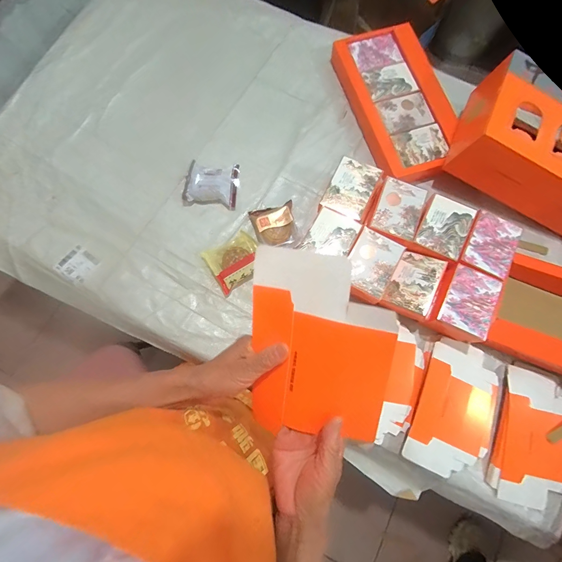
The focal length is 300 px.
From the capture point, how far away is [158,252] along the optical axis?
2.407ft

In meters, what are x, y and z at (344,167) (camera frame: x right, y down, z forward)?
(0.143, -0.254, 0.679)

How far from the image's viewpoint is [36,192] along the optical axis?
763mm

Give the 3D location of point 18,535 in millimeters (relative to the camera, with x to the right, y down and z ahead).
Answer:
(-137, 133, 158)

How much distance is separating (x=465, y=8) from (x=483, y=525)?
7.548 feet

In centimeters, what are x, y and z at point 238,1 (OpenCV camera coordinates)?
(-12.6, -83.8, 90.8)

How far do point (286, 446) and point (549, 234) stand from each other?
83.5 cm

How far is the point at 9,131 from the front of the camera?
0.794 metres

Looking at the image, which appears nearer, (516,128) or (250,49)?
(516,128)

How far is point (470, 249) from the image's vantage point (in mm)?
640

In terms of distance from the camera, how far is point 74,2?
1195 mm

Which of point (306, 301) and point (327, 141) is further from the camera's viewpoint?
point (327, 141)

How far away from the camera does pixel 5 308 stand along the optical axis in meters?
1.360

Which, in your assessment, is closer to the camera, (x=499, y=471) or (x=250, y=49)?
(x=499, y=471)

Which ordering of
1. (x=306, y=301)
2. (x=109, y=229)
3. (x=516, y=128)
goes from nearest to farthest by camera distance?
(x=306, y=301) < (x=516, y=128) < (x=109, y=229)

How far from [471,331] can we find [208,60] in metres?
0.967

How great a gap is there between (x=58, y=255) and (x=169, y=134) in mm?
412

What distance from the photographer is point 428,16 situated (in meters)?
1.531

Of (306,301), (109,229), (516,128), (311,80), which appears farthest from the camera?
(311,80)

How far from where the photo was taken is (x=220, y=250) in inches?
28.54

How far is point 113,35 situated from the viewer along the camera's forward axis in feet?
2.836

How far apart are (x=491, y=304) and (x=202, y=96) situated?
2.863ft

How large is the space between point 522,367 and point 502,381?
63 millimetres
